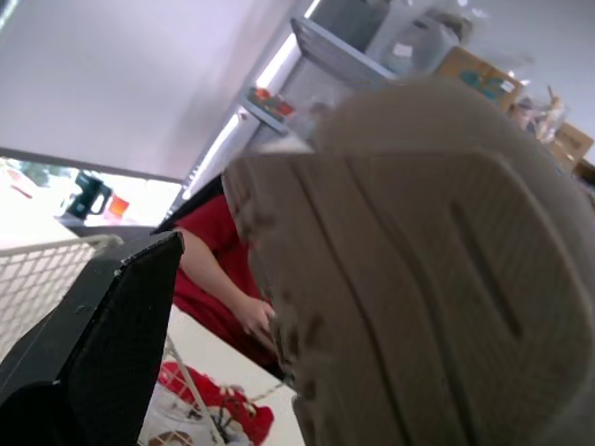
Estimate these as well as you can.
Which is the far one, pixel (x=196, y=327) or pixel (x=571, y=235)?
Pixel (x=196, y=327)
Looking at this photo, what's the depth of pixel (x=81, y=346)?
~2.5 inches
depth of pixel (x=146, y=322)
~3.2 inches
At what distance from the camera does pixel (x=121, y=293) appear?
~2.8 inches
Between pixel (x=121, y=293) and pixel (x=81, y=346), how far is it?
~0.5 inches
